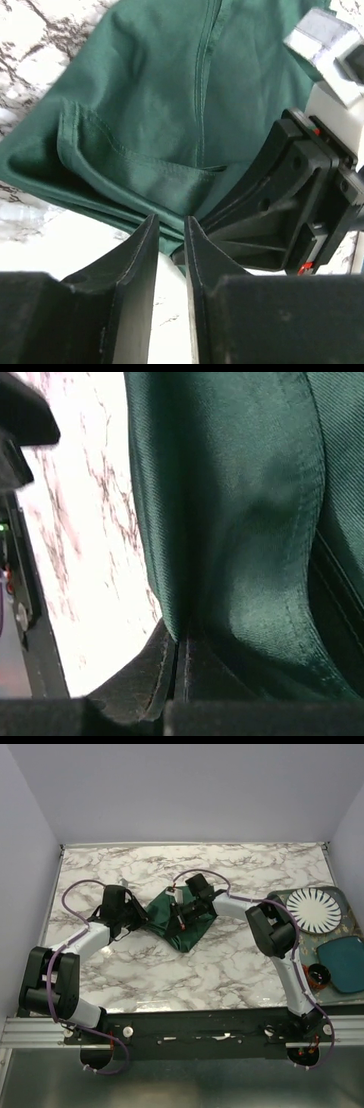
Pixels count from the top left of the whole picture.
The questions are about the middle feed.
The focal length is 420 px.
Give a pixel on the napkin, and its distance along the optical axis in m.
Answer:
(302,526), 0.114 m

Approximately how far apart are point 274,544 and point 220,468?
3.3cm

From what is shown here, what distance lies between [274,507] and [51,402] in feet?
0.80

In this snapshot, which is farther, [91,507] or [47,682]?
[47,682]

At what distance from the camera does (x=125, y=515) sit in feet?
0.75

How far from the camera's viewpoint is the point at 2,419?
0.11 m

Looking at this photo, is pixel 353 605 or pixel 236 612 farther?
pixel 236 612

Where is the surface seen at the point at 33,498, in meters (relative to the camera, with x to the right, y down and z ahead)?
(-0.133, -0.049, 0.382)

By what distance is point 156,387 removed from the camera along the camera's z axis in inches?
5.28

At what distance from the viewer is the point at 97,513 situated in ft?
0.85

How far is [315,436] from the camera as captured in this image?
11.1 centimetres

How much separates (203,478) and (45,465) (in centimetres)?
23.4

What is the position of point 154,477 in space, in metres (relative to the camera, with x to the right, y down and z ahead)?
(-0.008, -0.024, 0.131)

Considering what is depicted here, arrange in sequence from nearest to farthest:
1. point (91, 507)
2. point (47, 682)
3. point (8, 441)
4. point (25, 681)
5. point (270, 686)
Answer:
point (8, 441), point (270, 686), point (91, 507), point (47, 682), point (25, 681)

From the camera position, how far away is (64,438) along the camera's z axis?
11.59 inches

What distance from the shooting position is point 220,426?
135mm

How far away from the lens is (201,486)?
14.0 centimetres

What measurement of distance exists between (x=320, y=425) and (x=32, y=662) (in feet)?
1.41
